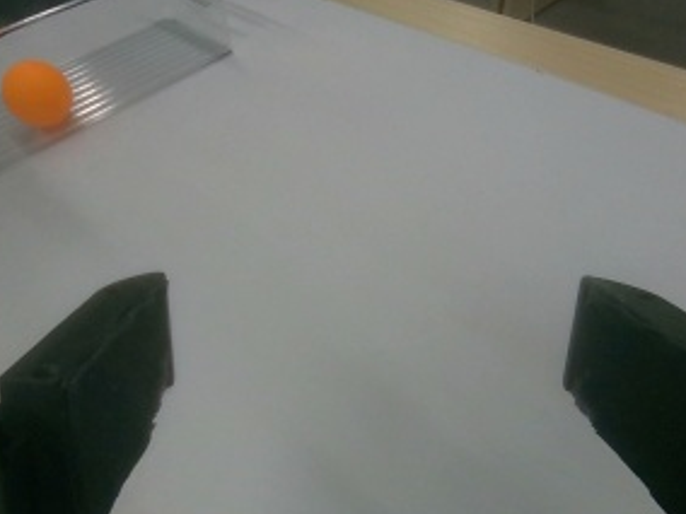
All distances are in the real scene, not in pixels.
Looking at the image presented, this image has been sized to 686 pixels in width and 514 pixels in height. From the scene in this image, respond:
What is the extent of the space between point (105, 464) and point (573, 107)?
1.097 feet

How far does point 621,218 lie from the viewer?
0.867 ft

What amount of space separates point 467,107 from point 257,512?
0.26m

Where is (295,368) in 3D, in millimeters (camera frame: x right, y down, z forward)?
(-20, 46, 217)

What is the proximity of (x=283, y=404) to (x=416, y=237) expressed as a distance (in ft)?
0.35

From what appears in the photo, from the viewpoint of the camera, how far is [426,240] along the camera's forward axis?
26.1cm

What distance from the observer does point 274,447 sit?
19.5 cm

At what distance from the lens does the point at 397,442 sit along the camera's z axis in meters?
0.20

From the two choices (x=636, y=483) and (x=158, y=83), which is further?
(x=158, y=83)

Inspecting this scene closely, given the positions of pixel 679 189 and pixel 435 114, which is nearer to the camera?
pixel 679 189

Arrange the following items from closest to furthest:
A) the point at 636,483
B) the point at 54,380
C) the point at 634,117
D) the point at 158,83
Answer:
the point at 54,380
the point at 636,483
the point at 634,117
the point at 158,83

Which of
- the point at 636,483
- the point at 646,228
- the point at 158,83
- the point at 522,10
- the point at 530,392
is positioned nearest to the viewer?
the point at 636,483

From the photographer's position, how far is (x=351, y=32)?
0.41 metres

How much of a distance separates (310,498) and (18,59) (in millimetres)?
369

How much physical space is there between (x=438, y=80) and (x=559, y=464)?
254 mm

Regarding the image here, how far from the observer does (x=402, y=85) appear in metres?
0.35

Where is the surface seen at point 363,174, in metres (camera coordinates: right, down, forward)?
(0.011, -0.046, 0.295)

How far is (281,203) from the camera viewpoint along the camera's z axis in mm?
283

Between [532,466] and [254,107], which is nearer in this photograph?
[532,466]

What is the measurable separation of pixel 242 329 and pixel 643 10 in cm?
208.0

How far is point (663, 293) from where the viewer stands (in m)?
0.23

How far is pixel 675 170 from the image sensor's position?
0.938ft

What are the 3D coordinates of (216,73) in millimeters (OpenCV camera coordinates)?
(-91, -132, 375)
